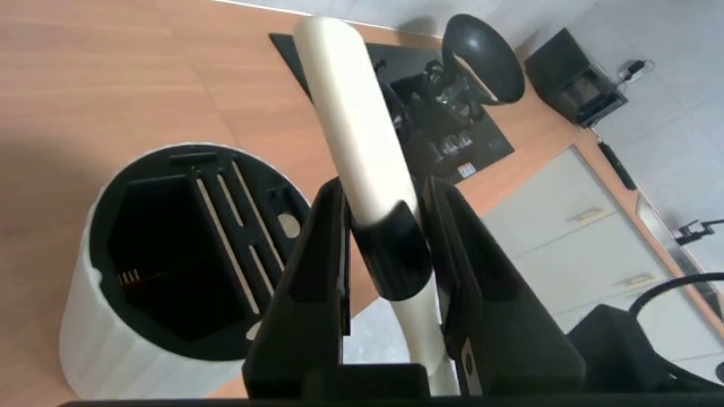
measured depth of pixel (706,127): 1534 mm
camera-nearest of pixel (252,224) and pixel (60,247): pixel (252,224)
depth difference (pixel (645,102) farther than pixel (252,169)): 1368 mm
pixel (128,67)/pixel (665,107) farther from lens: pixel (665,107)
